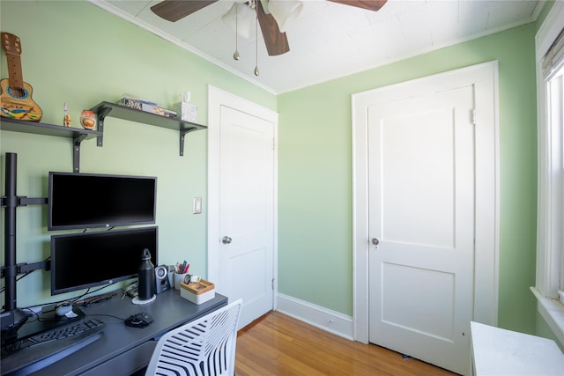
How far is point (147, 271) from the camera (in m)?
1.391
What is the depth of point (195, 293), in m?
1.442
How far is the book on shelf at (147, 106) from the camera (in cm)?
145.7
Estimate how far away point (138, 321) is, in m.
1.170
